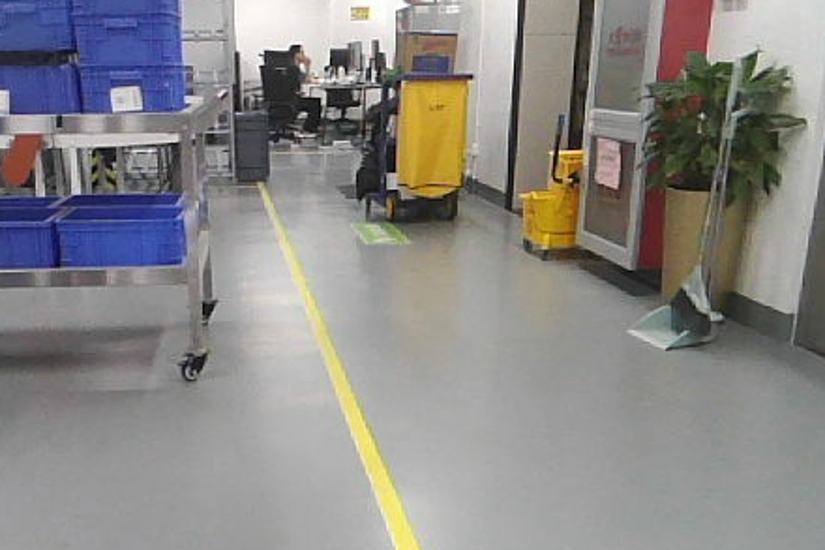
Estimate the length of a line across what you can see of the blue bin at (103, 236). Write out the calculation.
True span ≈ 41.3 cm
Opposite edges: (59, 236), (184, 236)
Span in pixels = 184 - 59 = 125 px
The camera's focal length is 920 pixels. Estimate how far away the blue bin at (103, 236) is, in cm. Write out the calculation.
Distance = focal length · true span / span in pixels = 920 · 41.3 / 125 = 304.0 cm
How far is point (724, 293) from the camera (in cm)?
370.2
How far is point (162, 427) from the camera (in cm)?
274.0
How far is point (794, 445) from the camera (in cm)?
257.6
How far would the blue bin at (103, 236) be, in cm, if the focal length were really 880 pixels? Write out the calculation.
Distance = focal length · true span / span in pixels = 880 · 41.3 / 125 = 290.8 cm
